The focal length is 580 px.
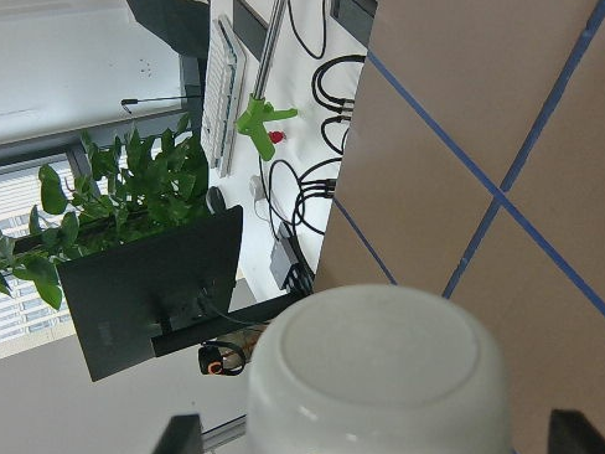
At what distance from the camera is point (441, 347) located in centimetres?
11.6

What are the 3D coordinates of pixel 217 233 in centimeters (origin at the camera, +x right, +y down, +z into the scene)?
(-15.1, 1.2, 103.5)

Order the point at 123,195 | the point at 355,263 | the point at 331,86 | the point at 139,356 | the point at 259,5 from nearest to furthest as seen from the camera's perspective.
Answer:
the point at 355,263, the point at 331,86, the point at 259,5, the point at 139,356, the point at 123,195

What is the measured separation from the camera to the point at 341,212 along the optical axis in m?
0.823

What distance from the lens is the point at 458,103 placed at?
0.537 meters

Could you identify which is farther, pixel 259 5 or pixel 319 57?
pixel 259 5

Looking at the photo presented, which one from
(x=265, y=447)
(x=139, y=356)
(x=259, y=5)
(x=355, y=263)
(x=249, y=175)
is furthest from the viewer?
(x=249, y=175)

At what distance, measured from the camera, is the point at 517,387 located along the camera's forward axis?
580mm

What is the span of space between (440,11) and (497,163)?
0.149 meters

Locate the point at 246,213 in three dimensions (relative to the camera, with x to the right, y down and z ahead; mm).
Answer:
(-142, -33, 1461)

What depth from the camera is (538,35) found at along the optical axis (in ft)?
1.423

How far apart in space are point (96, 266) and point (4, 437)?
1765mm

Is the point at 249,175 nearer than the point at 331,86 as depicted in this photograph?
No

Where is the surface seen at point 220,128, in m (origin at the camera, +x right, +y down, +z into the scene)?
(-0.194, -0.232, 1.365)

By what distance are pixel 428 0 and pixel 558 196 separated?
0.723 feet

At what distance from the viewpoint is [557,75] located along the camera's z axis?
0.429 meters

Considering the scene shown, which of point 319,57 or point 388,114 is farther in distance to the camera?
point 319,57

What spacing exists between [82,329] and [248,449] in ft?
3.352

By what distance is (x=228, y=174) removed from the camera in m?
1.511

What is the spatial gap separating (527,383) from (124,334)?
0.816 m

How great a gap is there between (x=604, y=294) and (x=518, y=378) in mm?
162

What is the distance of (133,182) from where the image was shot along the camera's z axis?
9.775ft

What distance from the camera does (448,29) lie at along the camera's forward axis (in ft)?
1.706
